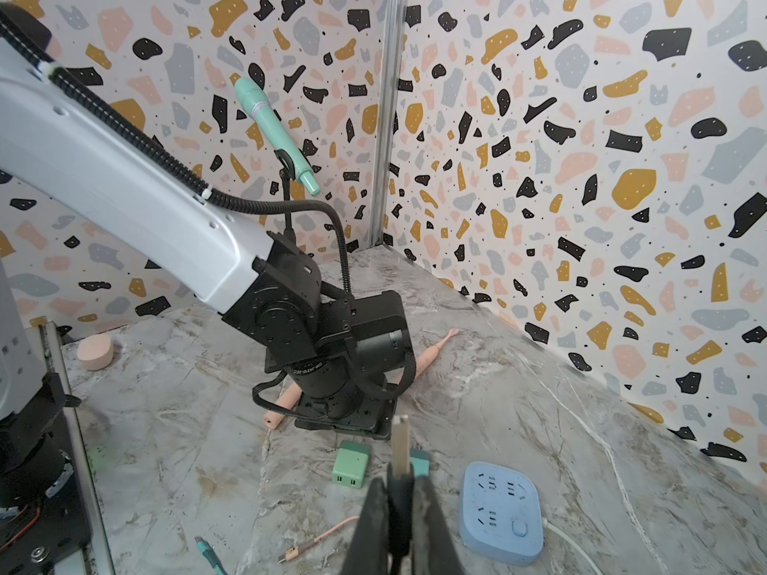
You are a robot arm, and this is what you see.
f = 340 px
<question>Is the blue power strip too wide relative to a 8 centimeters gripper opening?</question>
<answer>Yes.</answer>
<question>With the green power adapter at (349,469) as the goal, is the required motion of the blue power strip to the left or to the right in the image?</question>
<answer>left</answer>
